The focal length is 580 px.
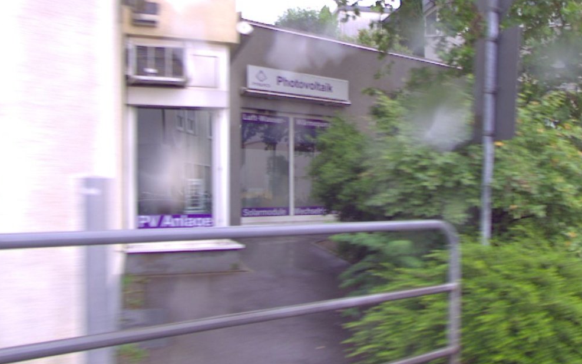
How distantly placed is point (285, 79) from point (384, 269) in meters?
9.17

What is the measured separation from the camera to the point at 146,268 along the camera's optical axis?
7.65 m

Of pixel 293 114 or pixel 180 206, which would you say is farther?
pixel 293 114

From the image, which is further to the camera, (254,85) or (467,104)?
(254,85)

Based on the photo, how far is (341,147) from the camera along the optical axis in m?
7.96

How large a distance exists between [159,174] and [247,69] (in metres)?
5.99

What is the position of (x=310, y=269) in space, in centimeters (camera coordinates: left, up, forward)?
(-27, -115, 792)

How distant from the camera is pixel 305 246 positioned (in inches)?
410

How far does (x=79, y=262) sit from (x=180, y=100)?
4.31m

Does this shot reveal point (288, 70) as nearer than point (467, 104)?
No

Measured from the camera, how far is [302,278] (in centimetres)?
732

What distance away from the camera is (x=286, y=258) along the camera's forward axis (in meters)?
8.97

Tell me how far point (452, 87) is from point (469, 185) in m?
0.98

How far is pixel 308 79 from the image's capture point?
14147mm

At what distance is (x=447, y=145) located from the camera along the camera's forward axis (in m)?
5.07

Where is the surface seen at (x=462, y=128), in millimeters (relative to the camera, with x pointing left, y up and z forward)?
(-1491, 449, 5030)

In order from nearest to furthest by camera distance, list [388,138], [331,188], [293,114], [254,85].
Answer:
[388,138]
[331,188]
[254,85]
[293,114]

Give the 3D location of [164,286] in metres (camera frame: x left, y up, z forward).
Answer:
(1.46, -1.16, 6.80)

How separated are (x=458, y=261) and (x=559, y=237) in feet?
3.80

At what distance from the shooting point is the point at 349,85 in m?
15.3

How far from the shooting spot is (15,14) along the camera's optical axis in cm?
376

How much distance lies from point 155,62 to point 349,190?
113 inches

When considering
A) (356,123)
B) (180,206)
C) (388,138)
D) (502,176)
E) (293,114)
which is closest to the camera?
(502,176)
